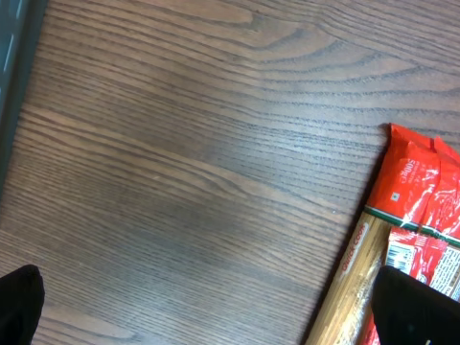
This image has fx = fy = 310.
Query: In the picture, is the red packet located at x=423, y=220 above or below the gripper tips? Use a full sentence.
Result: The red packet located at x=423, y=220 appears above the gripper tips in the picture.
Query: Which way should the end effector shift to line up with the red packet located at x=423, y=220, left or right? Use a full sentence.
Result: To bring the tool in line with the red packet located at x=423, y=220, nudge it right.
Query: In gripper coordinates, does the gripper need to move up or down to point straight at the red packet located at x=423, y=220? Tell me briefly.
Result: The gripper should go down.
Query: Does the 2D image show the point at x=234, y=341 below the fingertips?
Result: Yes.
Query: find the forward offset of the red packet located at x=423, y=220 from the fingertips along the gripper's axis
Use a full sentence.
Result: Ignoring sideways offset, the red packet located at x=423, y=220 is ahead of the fingertips along the tool axis by 10.6cm.
